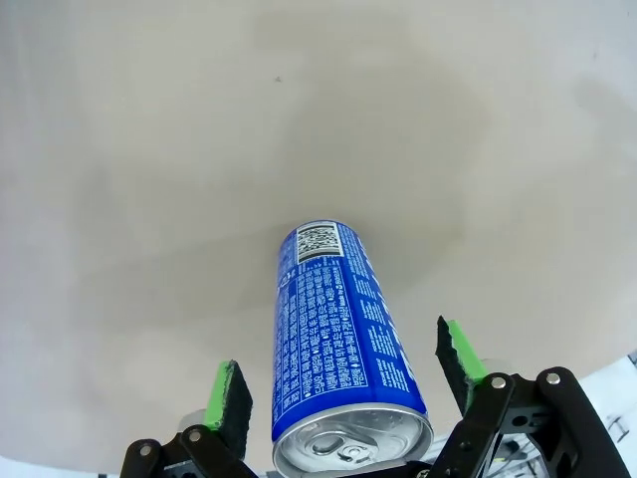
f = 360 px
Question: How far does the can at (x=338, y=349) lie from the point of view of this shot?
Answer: about 0.114m

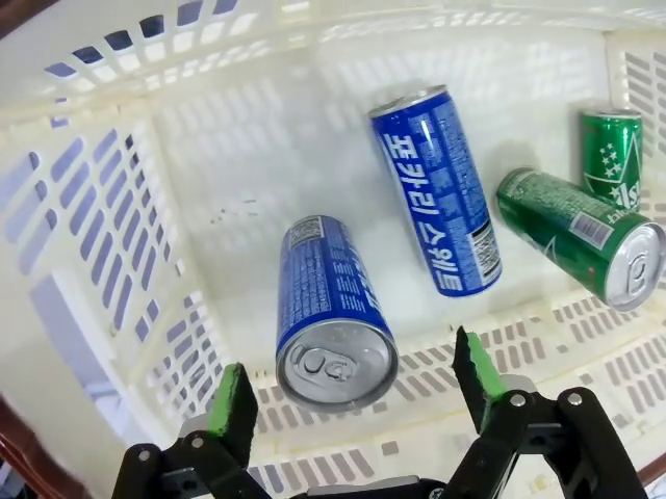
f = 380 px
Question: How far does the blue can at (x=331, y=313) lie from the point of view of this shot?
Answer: about 0.137m

